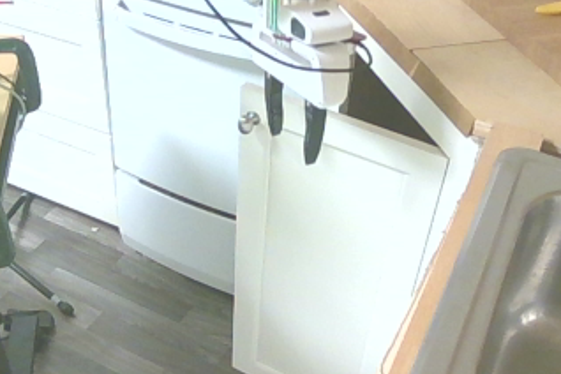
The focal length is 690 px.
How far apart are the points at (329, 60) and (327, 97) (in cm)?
4.6
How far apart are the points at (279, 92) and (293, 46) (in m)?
0.104
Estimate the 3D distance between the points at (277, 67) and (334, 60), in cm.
12.1
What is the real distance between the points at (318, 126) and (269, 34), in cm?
14.5
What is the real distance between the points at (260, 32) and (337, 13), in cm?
14.7
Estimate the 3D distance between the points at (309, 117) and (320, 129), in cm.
2.8
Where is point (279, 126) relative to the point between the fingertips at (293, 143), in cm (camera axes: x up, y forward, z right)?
2.7, 2.6, -1.9
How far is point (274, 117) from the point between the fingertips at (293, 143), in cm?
4.9
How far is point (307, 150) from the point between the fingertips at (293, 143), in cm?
5.2
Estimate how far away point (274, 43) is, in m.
0.937
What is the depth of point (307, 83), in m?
0.876
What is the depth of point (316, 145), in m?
0.936
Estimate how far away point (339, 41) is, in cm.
84.4
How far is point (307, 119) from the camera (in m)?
0.909
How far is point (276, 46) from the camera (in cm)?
93.4
